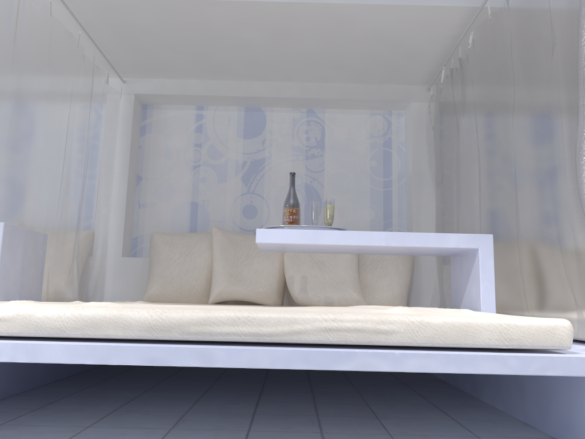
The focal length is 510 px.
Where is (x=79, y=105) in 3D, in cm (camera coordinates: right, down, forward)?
(-126, -67, 298)

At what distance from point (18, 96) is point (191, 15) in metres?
1.05

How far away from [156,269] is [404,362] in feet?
7.43

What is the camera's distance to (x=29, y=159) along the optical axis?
2376 millimetres

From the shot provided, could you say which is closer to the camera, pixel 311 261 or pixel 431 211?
pixel 311 261

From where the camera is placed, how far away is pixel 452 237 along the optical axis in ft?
7.46

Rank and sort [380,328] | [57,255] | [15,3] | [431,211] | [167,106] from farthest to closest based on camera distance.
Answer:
1. [167,106]
2. [431,211]
3. [57,255]
4. [15,3]
5. [380,328]

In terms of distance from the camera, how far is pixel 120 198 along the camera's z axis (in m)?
3.54

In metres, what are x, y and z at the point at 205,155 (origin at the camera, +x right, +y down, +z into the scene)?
(-0.65, -0.48, 3.80)

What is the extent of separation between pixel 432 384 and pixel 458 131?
4.80 feet

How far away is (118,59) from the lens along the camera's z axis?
3.40 metres

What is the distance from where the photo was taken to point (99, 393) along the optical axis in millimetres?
2281

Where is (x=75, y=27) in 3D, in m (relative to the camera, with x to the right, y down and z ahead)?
(-1.29, -1.14, 3.01)

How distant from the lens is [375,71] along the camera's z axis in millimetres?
3479

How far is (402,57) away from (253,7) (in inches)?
41.6

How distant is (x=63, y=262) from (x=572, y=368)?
8.04 feet

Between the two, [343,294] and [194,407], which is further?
[343,294]

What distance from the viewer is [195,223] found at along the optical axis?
3714 millimetres

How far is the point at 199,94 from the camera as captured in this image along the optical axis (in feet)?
12.0

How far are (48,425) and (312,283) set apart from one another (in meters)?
1.79

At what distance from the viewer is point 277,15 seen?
9.27ft

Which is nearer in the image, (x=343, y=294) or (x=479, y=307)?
(x=479, y=307)

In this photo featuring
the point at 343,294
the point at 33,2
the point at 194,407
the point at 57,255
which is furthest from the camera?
the point at 343,294
